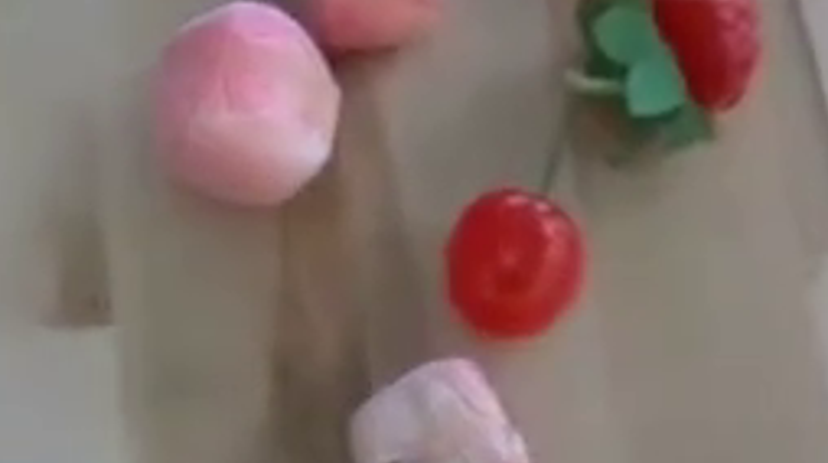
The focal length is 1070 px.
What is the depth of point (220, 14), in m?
0.176
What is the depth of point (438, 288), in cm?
19.7
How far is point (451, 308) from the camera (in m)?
0.196
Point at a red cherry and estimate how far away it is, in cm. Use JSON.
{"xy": [510, 255], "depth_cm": 18.1}
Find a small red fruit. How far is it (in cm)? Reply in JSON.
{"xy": [705, 14], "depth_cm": 18.7}
